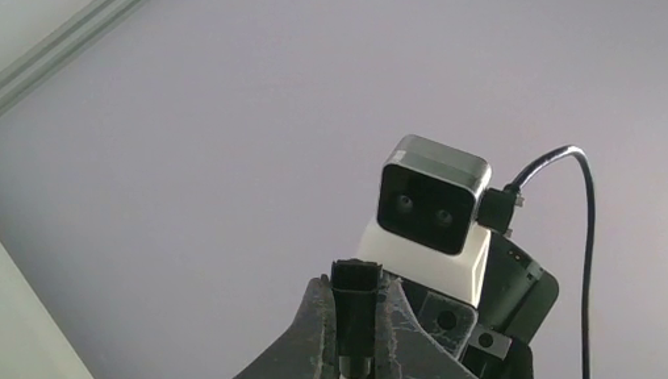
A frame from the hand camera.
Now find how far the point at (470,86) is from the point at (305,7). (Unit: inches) About 9.9 inches.
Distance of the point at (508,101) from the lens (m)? About 0.741 meters.
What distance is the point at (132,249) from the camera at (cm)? About 75.2 centimeters.
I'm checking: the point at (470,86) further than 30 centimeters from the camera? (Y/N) Y.
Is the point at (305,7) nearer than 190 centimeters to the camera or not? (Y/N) Y.
